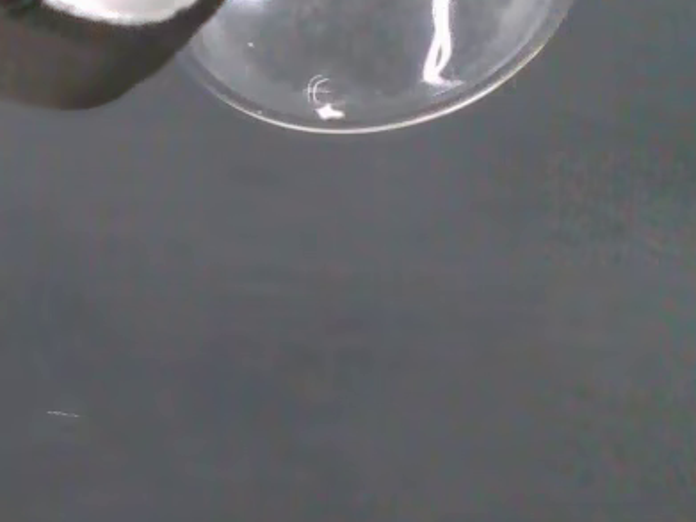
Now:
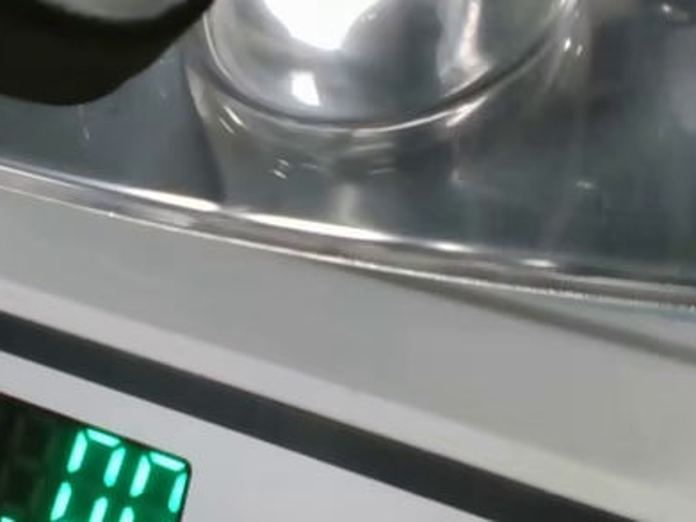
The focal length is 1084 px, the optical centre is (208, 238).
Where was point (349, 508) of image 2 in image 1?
out of view
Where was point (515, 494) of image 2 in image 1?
out of view
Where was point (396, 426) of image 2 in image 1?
out of view
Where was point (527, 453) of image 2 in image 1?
out of view
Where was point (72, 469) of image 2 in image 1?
out of view
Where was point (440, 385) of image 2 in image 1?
out of view
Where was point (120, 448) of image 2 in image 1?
out of view
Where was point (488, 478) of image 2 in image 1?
out of view
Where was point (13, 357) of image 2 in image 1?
out of view
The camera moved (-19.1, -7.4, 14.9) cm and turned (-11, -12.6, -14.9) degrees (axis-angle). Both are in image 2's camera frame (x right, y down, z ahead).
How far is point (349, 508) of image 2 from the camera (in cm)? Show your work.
Match in image 1: out of view, so can't triangulate
Depth ≈ 15.0 cm
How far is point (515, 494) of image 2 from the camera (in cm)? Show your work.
Match in image 1: out of view, so can't triangulate
Depth ≈ 14.2 cm
